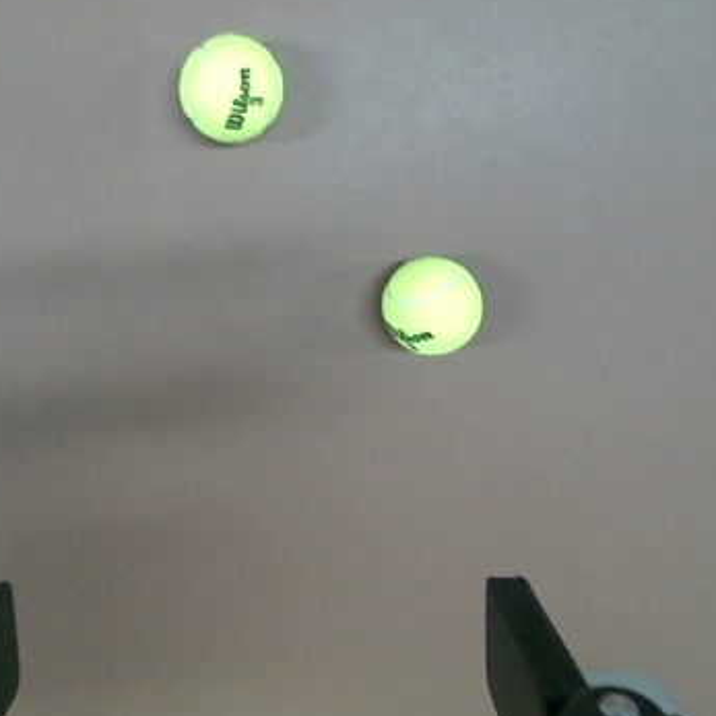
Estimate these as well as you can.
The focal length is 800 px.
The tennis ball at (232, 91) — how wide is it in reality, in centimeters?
6 cm

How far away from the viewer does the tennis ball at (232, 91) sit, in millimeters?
502 mm

